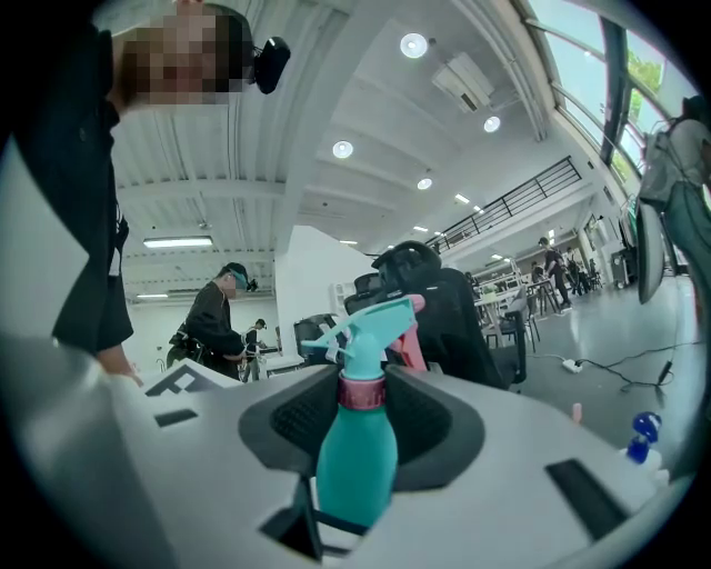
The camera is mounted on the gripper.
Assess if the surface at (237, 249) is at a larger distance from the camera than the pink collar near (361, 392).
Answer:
Yes
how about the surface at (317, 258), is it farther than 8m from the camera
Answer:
No
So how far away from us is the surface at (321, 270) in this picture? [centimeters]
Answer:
Roughly 382.2cm
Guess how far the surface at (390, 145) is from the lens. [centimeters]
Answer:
Roughly 353.2cm
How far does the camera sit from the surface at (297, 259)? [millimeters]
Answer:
Roughly 3474mm
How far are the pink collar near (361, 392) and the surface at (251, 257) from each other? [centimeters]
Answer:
Roughly 392.5cm
